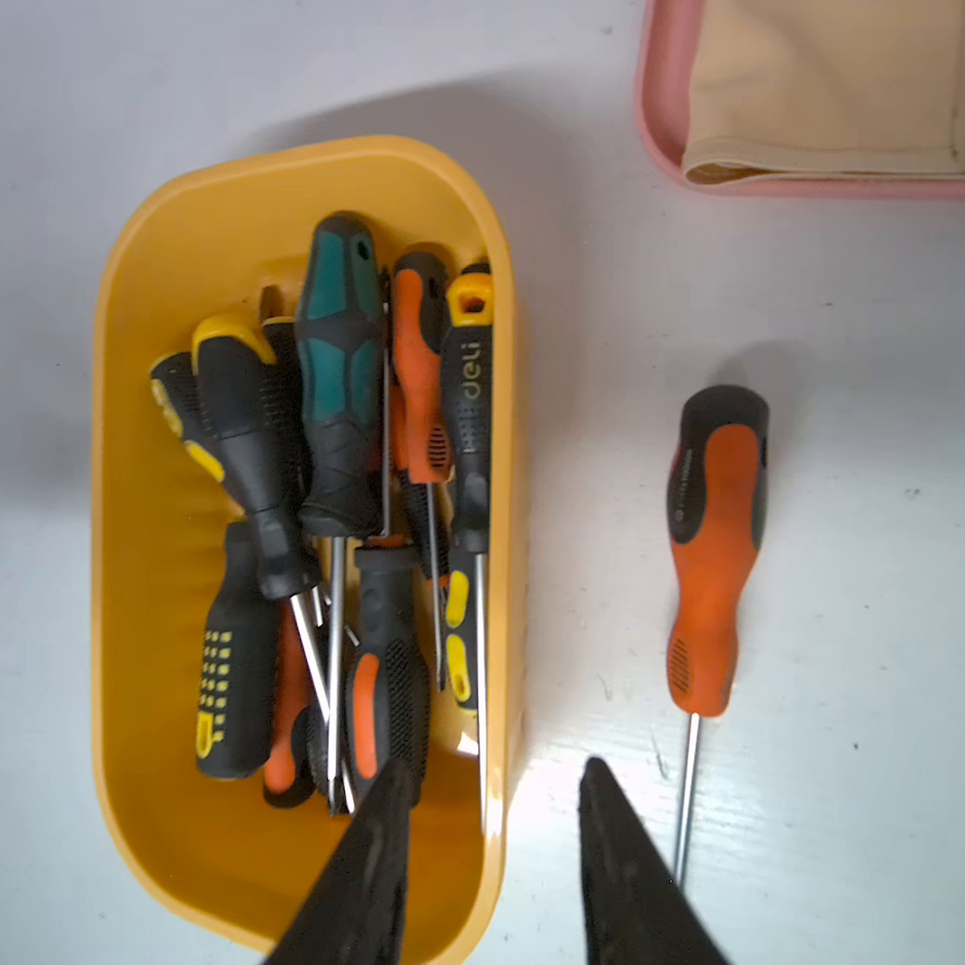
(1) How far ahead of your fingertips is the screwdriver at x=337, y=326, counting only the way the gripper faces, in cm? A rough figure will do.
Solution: 13 cm
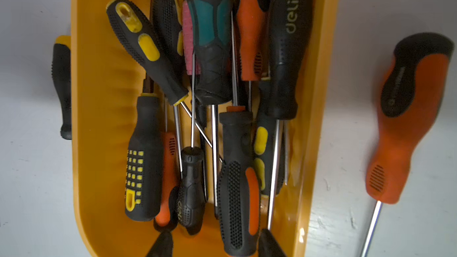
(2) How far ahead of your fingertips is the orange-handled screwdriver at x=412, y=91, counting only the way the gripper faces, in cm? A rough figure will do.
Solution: 6 cm
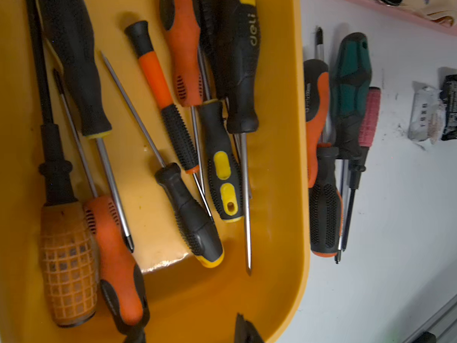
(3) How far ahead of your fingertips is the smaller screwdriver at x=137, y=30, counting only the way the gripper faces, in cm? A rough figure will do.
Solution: 12 cm
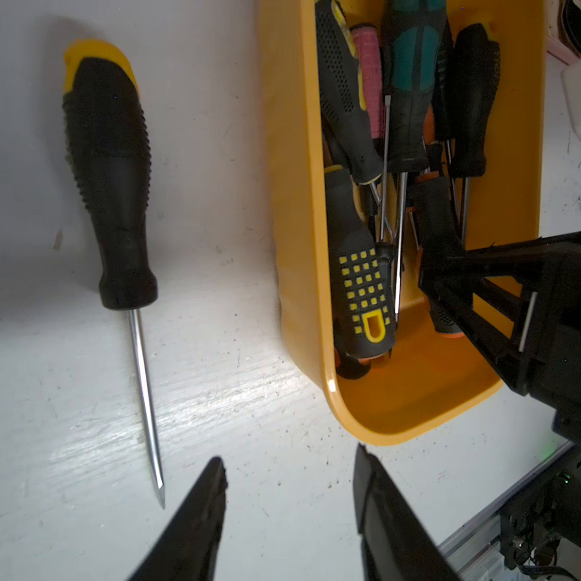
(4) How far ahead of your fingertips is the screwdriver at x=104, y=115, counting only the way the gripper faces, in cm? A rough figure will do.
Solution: 7 cm
